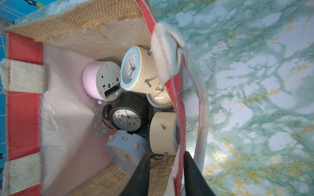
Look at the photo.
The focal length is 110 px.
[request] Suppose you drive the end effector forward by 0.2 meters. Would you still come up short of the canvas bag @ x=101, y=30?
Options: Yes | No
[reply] No
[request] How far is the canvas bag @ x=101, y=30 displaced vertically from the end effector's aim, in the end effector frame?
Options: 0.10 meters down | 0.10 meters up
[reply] 0.10 meters up
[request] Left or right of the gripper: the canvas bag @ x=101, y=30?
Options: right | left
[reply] left
